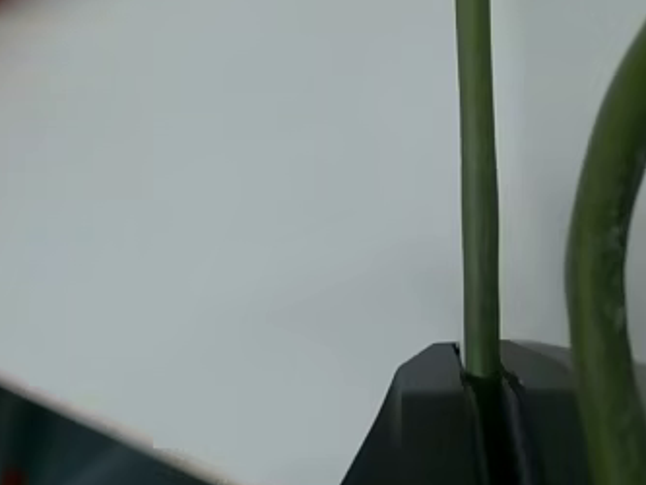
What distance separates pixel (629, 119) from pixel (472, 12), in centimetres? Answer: 2.8 cm.
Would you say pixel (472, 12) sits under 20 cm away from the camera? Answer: Yes.
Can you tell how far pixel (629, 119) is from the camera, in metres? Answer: 0.055 m.
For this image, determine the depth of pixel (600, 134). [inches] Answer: 2.2 in.
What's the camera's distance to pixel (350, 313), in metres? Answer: 0.116 m.
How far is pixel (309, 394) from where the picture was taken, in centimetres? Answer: 11.7 cm.
